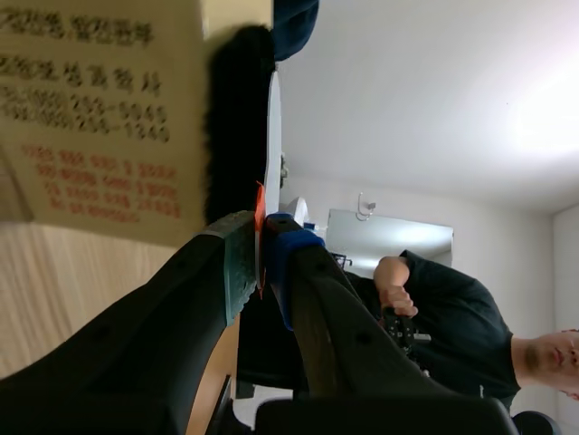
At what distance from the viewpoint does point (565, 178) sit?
1.886m

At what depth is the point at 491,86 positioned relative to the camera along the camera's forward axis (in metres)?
1.359

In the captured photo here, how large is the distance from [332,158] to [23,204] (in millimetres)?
2143

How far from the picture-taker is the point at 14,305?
179 millimetres

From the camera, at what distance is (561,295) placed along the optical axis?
2189mm

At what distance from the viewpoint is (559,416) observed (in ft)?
6.973

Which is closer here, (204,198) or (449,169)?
(204,198)

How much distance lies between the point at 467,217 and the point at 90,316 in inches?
102.70

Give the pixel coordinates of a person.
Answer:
[423, 300]

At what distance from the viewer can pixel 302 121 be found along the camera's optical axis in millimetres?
1902

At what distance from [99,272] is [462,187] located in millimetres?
2368

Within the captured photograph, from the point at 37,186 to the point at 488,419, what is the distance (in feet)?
0.633

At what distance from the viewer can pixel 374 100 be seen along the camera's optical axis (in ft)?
5.234

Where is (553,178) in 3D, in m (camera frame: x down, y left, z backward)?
(-0.200, -1.415, -1.916)

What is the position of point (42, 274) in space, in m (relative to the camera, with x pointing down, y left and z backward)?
(0.033, 0.140, -0.193)

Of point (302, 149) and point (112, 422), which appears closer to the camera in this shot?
point (112, 422)

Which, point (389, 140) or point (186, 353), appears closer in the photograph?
point (186, 353)

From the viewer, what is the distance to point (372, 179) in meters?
2.460
